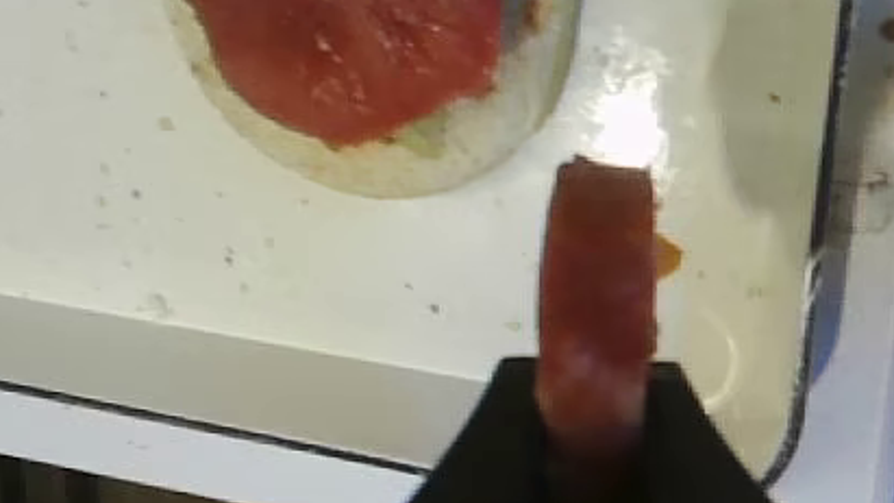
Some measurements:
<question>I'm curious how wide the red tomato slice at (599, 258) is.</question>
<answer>1.1 centimeters.</answer>
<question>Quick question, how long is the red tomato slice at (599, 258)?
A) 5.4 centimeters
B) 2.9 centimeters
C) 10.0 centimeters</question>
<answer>B) 2.9 centimeters</answer>
